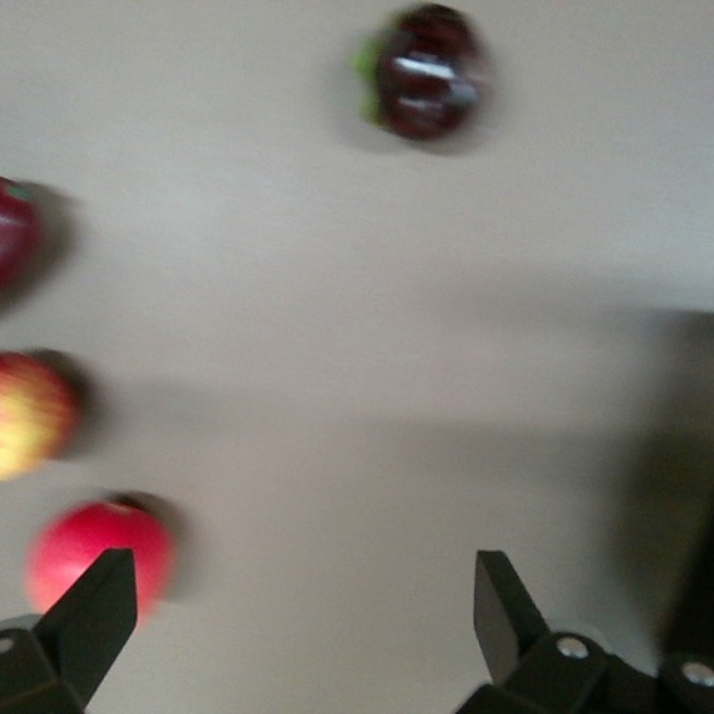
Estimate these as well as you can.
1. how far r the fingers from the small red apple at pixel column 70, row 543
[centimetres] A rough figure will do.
22 centimetres.
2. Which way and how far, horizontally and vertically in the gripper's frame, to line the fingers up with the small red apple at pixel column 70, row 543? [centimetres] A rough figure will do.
Left 14 centimetres and down 5 centimetres.
